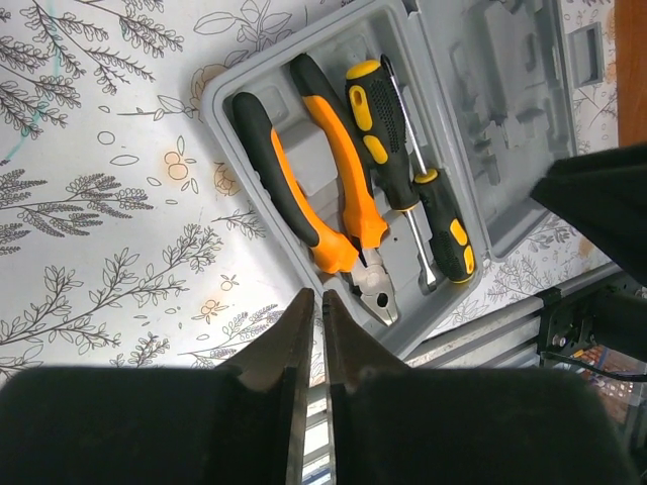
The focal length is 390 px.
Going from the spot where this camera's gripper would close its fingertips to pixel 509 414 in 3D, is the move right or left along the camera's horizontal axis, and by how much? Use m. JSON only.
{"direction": "right", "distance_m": 0.019}

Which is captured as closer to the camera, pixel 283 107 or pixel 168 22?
pixel 168 22

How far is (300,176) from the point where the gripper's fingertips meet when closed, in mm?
72

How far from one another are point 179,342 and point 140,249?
0.176 feet

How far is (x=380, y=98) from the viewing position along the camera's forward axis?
198 mm

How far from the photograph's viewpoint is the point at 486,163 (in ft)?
0.912

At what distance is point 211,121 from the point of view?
16.4 cm

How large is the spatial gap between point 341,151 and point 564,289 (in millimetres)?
319

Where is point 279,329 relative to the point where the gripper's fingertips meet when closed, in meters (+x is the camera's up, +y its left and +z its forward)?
(-0.003, 0.008, -0.048)

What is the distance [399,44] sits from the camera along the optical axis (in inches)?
8.70

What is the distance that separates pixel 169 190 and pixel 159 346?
3.12 inches

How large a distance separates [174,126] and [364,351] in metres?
0.144

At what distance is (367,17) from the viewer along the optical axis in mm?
214

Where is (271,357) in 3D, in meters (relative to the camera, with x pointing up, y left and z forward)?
(-0.023, 0.012, 0.084)

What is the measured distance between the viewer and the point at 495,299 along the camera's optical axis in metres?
0.342

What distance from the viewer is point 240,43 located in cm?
18.6

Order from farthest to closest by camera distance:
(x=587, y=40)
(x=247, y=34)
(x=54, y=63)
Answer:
(x=587, y=40) → (x=247, y=34) → (x=54, y=63)

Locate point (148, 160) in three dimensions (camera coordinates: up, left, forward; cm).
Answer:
(4.0, 8.0, 17.7)

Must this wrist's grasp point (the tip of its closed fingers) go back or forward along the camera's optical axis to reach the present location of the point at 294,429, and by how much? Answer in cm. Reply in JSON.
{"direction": "back", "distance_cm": 7.4}

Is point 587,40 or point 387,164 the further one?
point 587,40

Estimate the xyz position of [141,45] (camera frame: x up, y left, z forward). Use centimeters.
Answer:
(8.6, 7.9, 16.6)

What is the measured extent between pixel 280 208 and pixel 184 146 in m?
0.054

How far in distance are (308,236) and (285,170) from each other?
3.6 centimetres

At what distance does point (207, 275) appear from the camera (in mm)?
204

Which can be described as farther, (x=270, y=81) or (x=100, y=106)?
(x=270, y=81)

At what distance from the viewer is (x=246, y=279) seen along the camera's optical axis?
0.215 metres

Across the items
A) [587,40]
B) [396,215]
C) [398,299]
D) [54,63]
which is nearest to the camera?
[54,63]
